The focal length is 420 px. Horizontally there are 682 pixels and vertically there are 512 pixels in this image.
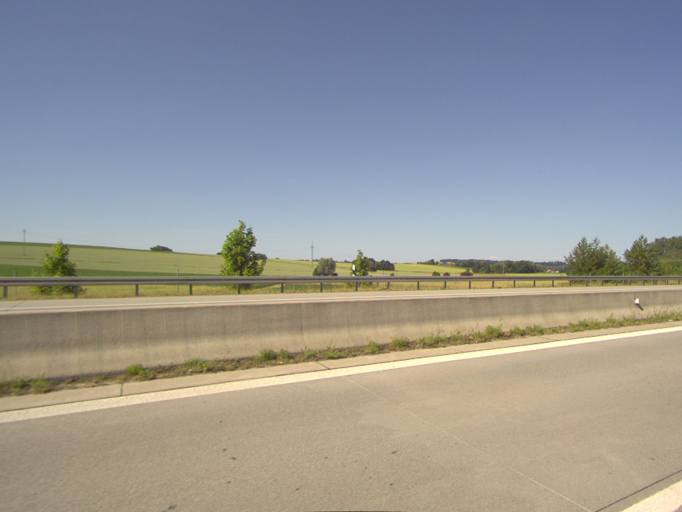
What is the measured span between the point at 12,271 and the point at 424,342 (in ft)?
57.2

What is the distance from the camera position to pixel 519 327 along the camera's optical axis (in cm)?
862

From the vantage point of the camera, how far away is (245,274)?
75.3ft

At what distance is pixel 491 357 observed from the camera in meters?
6.32

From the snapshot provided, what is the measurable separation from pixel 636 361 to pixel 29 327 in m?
8.26

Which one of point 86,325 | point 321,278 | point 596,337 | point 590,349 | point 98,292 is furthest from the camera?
point 321,278

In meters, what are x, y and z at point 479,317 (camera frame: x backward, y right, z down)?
(-8.44, 2.83, 1.21)

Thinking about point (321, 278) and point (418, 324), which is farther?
point (321, 278)

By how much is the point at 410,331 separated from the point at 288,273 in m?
12.9

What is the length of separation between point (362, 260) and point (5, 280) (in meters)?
20.3

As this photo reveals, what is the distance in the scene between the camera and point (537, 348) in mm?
7022

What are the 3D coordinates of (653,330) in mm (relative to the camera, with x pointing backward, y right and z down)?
(-8968, 6912, 1588)

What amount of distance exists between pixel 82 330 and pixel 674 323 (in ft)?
40.6

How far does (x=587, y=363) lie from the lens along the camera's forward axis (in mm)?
6006

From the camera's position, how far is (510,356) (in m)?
6.35

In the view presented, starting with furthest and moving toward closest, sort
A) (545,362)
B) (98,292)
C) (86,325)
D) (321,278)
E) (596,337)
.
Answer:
(321,278) > (98,292) > (596,337) > (545,362) > (86,325)

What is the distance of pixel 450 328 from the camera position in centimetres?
788

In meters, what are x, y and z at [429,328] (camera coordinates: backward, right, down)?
(-7.69, 1.63, 1.28)

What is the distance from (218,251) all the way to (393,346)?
18.6 meters

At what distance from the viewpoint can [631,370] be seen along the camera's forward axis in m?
5.65

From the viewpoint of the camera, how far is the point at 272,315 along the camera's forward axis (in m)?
6.41

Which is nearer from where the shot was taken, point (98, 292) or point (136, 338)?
point (136, 338)

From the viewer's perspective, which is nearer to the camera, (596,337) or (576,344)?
(576,344)
